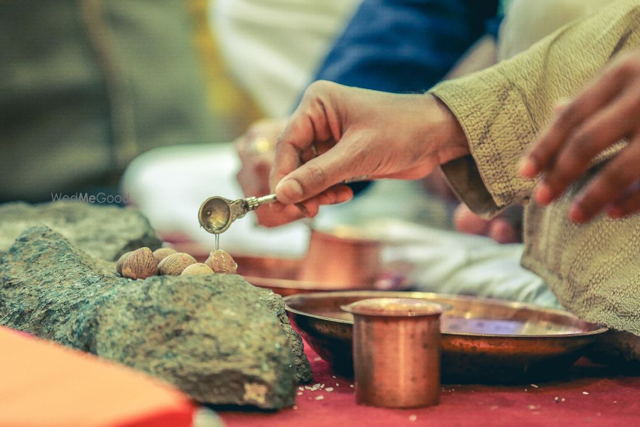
How long is the brass object at pixel <464, 334> physically? Tell me briefly.

close to 8.6 inches

Depth-wise, which is further back, the copper tumbler at pixel <397, 352> or the copper pot at pixel <342, 259>? Tell me briefly.

My answer is the copper pot.

depth check: the copper vessel rim at pixel <447, 296> vs the brass object at pixel <464, 334>, which is farther
Tell me briefly.

I'd go with the copper vessel rim.

